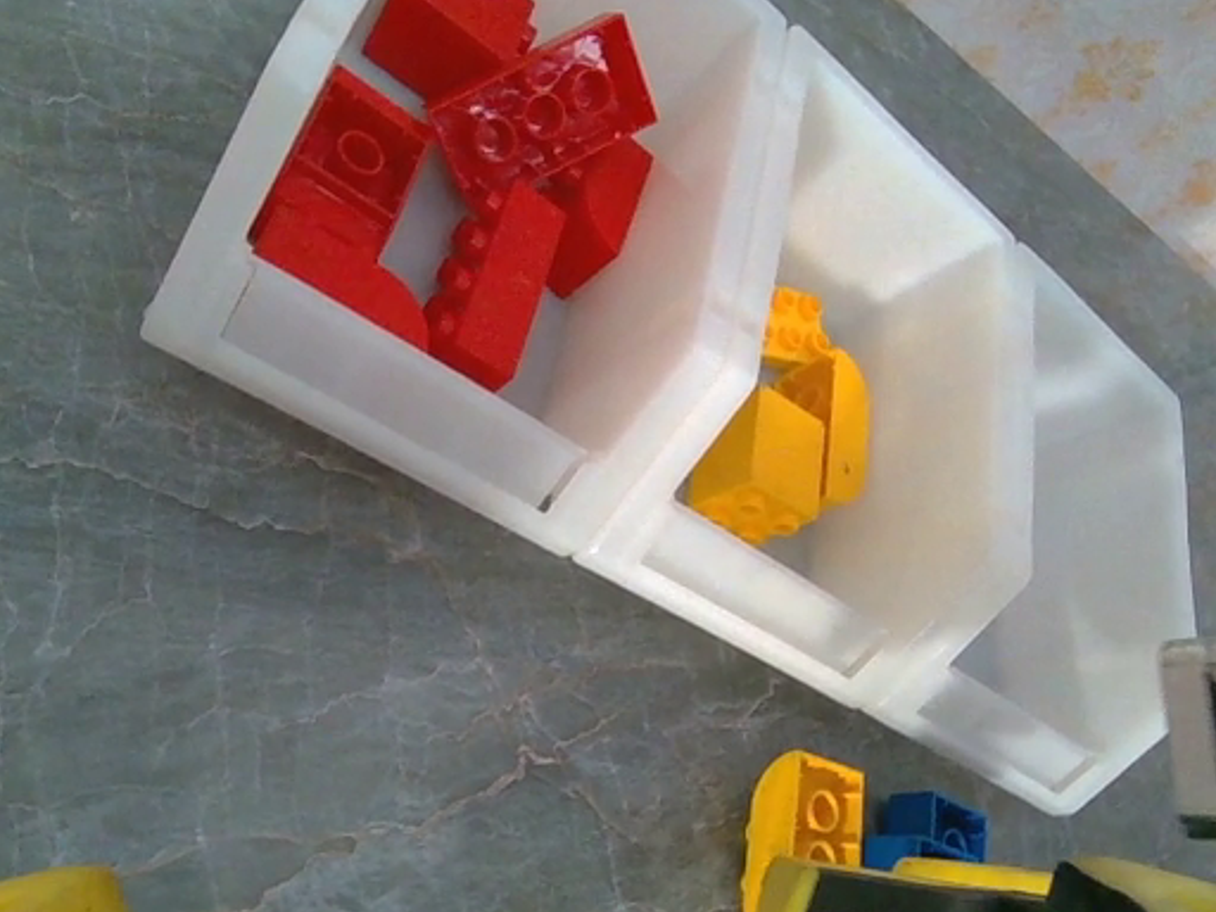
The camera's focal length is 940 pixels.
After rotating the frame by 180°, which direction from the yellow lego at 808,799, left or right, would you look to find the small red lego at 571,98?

right

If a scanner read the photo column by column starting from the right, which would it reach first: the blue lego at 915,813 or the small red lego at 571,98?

the blue lego

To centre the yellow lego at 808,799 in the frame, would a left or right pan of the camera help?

right

